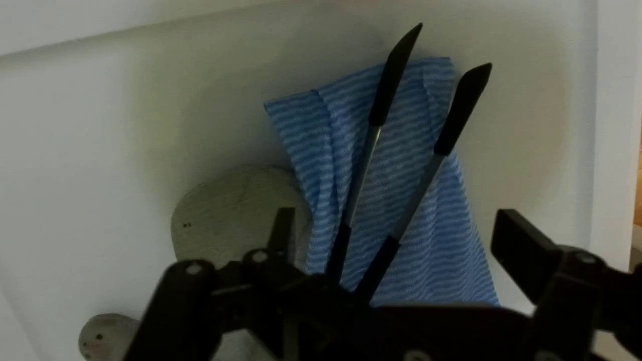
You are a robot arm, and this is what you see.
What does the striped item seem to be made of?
Thin woven fabric
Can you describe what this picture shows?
Two slim tools with black ends and metallic middles lie across a blue striped cloth on a white surface, next to rounded grey objects, with dark gripper parts at the bottom.
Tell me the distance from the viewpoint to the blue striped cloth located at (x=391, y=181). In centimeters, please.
I'd estimate 26.9 cm.
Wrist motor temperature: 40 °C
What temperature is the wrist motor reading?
The wrist motor is reading 40 °C.
